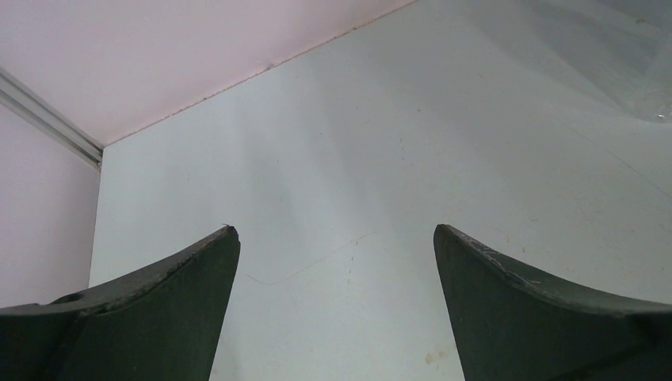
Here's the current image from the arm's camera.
Pixel <511, 252> is how far from pixel <247, 139>? Report lengths in cm.
The distance is about 40.5 centimetres.
Pixel <582, 159> is how far from pixel <482, 125>? Report lengths in cm.
The distance is about 11.8 centimetres.
Pixel <437, 73> is how far from pixel <274, 57>? Report lengths in cm.
The distance is about 30.6 centimetres.
Pixel <274, 57> is how far from the camera? Report lengths in cm.
Around 63.8 centimetres.
Where along the depth axis is pixel <55, 125>, counting from the camera? Report lengths in cm.
That's 58.3 centimetres.
